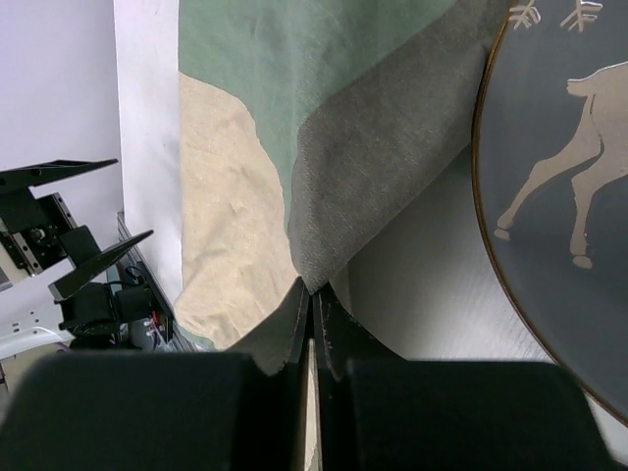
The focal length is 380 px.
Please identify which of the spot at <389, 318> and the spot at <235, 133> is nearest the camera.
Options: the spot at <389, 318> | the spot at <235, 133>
the spot at <389, 318>
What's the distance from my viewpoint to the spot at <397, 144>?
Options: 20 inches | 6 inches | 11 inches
6 inches
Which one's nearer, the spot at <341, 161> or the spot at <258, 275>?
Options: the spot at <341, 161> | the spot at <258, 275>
the spot at <341, 161>
